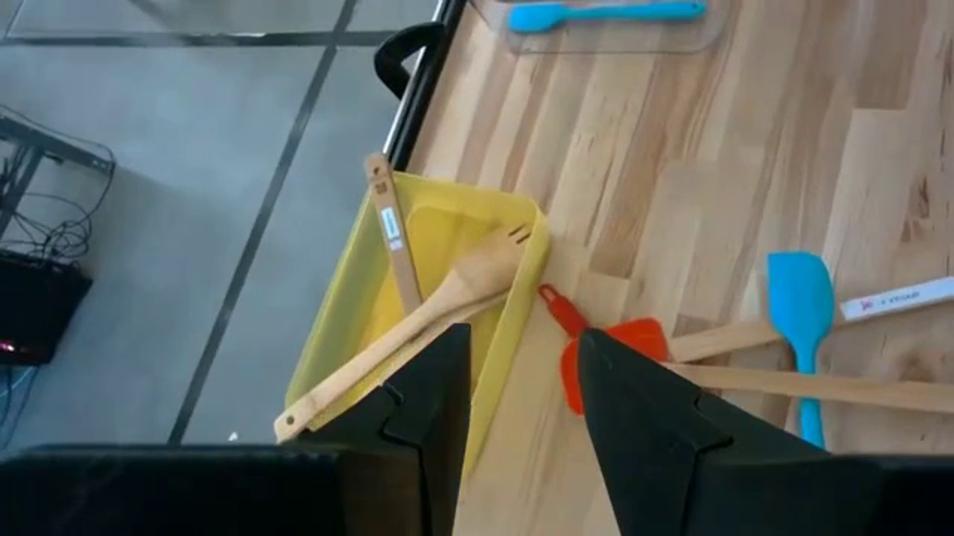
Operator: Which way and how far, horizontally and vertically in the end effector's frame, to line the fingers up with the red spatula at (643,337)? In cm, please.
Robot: right 11.4 cm and down 11.7 cm
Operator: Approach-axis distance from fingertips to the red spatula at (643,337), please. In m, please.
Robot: ~0.235 m
